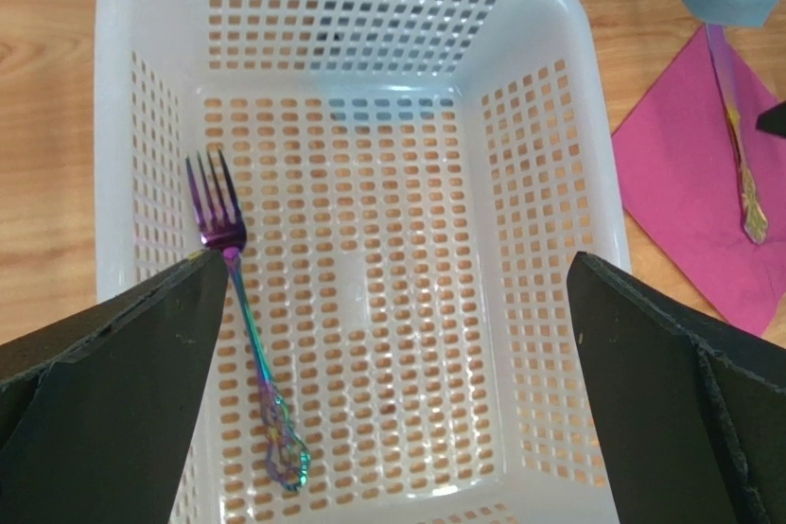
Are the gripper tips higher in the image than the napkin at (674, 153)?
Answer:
no
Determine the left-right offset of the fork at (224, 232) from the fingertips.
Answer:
left 10.7 cm
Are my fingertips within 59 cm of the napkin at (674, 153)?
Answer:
yes
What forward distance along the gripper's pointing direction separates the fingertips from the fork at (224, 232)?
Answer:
13.8 cm
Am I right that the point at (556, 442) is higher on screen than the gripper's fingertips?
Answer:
no
